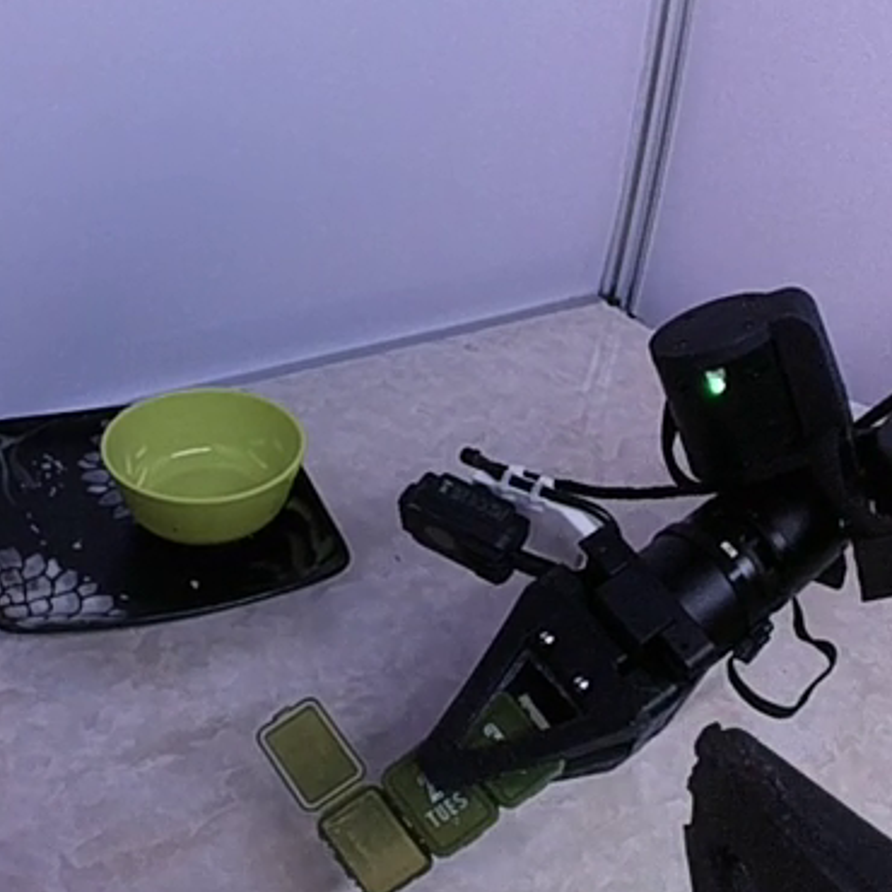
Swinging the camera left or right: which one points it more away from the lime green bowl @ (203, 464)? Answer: right
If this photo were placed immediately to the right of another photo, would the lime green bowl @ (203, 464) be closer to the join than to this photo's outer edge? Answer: yes
